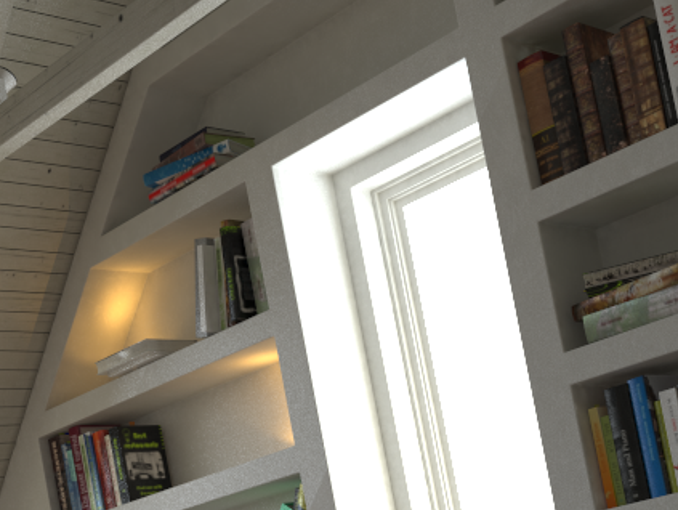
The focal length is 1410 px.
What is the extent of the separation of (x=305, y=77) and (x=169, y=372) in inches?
31.8

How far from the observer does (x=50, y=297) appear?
3980 millimetres

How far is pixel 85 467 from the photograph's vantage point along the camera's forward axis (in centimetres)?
393

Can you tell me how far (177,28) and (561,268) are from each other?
891mm

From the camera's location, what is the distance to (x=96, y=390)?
12.7 feet

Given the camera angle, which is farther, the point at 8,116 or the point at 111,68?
the point at 8,116

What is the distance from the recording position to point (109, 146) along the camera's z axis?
3.88 m

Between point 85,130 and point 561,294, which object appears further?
point 85,130

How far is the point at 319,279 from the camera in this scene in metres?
3.43

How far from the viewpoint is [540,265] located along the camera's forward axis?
287 centimetres

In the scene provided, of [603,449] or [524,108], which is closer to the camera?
[603,449]

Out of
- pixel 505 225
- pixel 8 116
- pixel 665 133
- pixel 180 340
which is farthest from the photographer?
pixel 180 340

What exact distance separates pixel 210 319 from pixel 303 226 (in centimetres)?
34

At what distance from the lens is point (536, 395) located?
9.35ft

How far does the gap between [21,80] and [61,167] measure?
277 millimetres

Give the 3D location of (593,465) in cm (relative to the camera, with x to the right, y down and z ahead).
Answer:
(50, 41, 277)

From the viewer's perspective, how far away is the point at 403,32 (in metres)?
3.45

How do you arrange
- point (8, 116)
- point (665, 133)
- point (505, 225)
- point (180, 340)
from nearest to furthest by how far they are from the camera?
point (665, 133) → point (505, 225) → point (8, 116) → point (180, 340)

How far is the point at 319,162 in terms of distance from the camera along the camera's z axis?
3477 millimetres

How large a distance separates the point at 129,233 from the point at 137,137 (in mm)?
247

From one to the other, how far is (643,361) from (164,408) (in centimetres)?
170

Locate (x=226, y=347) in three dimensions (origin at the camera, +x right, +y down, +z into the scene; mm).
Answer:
(-277, 225, 3509)

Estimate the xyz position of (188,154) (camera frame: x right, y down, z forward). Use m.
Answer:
(-0.38, -0.24, 3.65)
